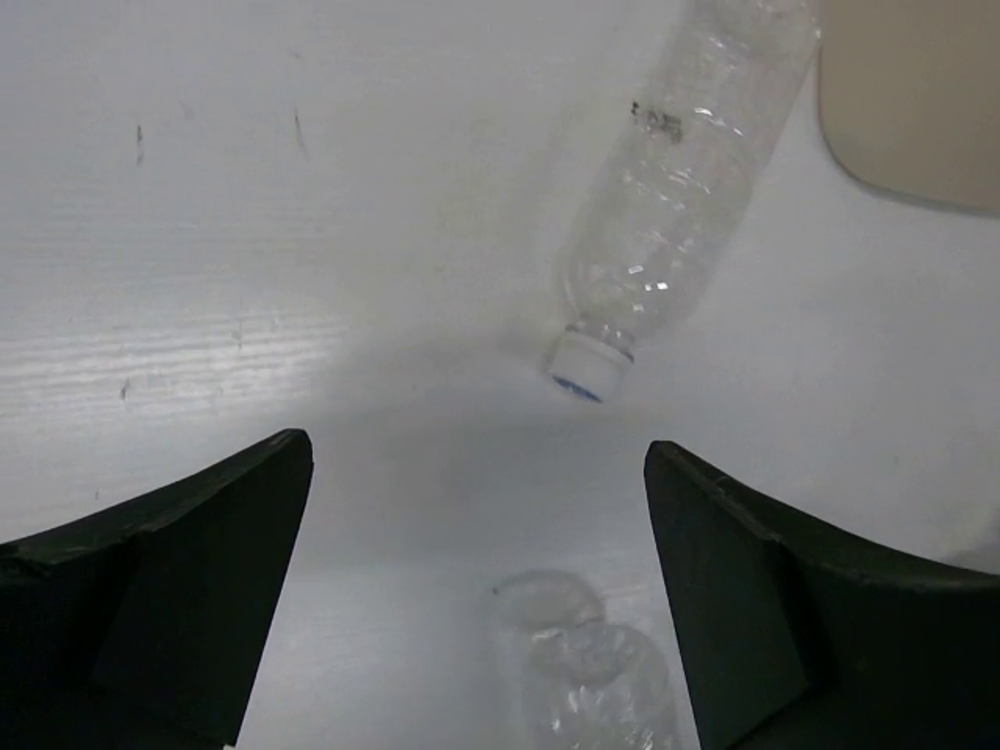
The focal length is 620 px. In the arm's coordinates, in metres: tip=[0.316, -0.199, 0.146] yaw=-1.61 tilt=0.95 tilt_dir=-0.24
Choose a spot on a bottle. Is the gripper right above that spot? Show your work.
Bottle: pixel (672, 191)
Where the gripper would land: (410, 427)
Gap right in the picture ≈ 0.129 m
Gap up in the picture ≈ 0.119 m
Picture right, in the arm's axes = (cos(yaw), sin(yaw)) = (cos(-1.61), sin(-1.61)) = (-0.039, -0.999)
Picture up, in the arm's axes = (-sin(yaw), cos(yaw)) = (0.999, -0.039)
Move = gap right × picture right + gap up × picture up = 0.129 × (-0.039, -0.999) + 0.119 × (0.999, -0.039) = (0.114, -0.134) m
New position = tip + move = (0.316, -0.199) + (0.114, -0.134) = (0.430, -0.333) m
Length of the move = √(0.114² + (-0.134)²) = 0.176 m
Lined up (within 0.02 m)? 0.176 ≥ 0.02, so no
